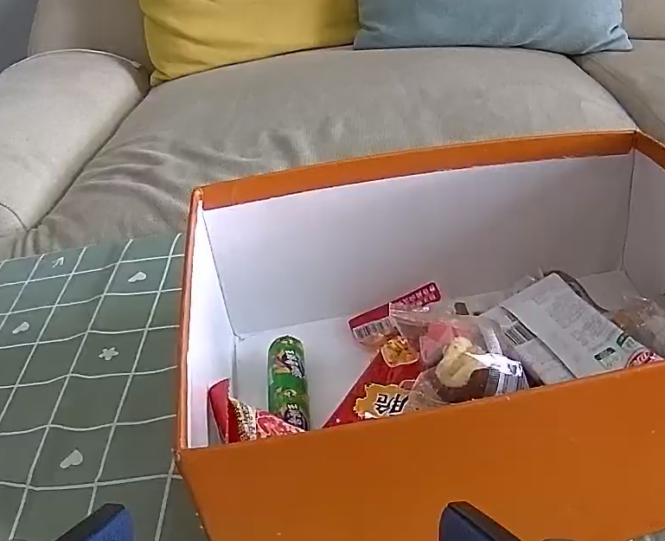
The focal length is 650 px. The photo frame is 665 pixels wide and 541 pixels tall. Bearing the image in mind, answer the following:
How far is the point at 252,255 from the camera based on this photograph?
15.92 inches

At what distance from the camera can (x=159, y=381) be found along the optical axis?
40.8cm

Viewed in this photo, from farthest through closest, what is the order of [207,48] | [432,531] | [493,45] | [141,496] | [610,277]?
[207,48], [493,45], [610,277], [141,496], [432,531]

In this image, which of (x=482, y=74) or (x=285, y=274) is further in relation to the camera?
(x=482, y=74)

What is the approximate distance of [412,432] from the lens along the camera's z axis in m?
0.204

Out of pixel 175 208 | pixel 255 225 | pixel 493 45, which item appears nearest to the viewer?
pixel 255 225

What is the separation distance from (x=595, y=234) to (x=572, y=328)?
0.120 metres

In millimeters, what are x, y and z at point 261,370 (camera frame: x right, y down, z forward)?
(-45, 63, 403)

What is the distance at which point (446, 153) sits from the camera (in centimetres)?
38.7

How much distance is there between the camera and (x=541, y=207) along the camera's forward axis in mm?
415

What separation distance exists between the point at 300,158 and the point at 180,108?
10.89 inches

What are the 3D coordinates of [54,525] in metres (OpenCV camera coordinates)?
(-0.154, 0.139, 0.314)

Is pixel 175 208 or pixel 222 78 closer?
pixel 175 208

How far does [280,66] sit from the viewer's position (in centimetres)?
97.7

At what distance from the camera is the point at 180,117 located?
2.747 ft

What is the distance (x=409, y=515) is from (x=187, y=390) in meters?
0.096

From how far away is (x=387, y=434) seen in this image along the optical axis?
0.203 metres

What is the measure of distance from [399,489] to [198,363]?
0.342ft

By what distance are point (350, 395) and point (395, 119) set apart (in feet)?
1.585

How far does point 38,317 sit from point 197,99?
1.607 ft

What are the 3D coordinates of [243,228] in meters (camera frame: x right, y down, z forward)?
(-0.054, -0.026, 0.393)

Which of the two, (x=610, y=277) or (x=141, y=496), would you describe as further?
(x=610, y=277)

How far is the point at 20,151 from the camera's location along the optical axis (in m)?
0.764
